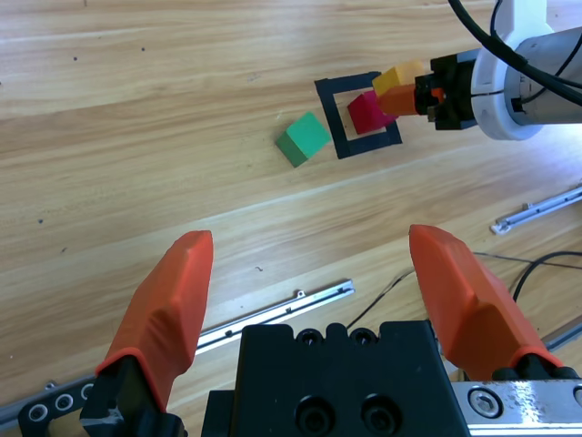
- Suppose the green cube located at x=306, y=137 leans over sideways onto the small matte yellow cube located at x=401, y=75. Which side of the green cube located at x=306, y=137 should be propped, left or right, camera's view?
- right
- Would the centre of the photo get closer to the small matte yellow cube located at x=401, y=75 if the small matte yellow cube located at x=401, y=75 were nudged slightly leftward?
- yes
